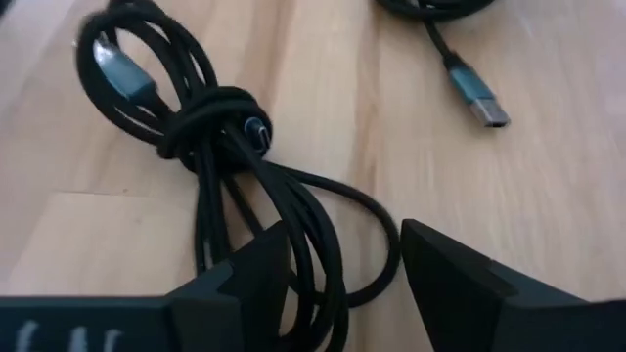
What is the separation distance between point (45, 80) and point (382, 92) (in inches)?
7.00

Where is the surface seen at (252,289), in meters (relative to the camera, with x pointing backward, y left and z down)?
(-0.064, 0.012, 0.023)

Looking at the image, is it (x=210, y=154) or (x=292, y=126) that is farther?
(x=292, y=126)

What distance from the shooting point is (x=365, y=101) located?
14.0 centimetres

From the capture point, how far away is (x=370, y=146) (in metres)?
0.130

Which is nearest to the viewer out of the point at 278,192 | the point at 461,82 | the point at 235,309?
the point at 235,309

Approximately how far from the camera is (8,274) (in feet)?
0.404

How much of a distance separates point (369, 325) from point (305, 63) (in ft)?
0.386

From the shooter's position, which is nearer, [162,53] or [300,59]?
[162,53]

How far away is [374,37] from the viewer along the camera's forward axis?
156 mm

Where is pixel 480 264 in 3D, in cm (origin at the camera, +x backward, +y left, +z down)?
(-7.1, -3.7, 2.0)

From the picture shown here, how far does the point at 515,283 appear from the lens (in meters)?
0.062

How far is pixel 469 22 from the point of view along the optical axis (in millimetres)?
154

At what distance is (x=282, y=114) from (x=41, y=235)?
0.366 feet

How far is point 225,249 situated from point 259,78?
0.282ft

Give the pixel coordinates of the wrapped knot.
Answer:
[217,121]

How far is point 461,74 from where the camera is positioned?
0.133 metres

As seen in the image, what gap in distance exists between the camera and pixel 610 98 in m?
0.128
